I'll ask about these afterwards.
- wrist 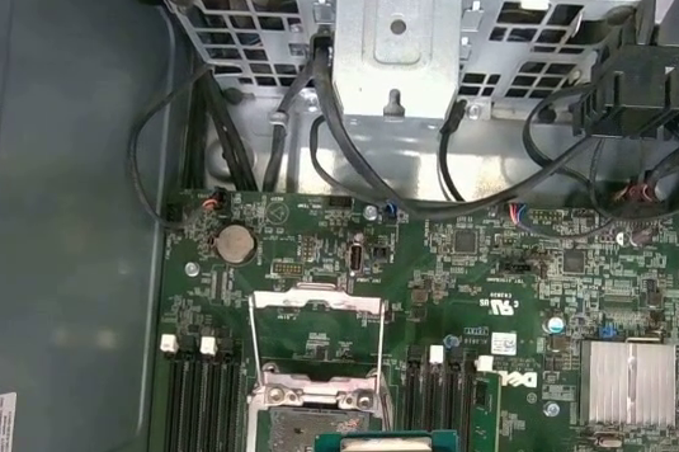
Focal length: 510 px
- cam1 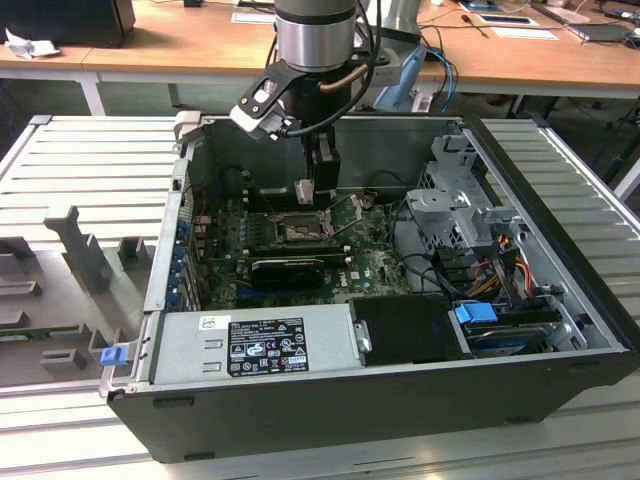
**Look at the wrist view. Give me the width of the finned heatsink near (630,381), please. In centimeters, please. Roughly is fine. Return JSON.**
{"value_cm": 5}

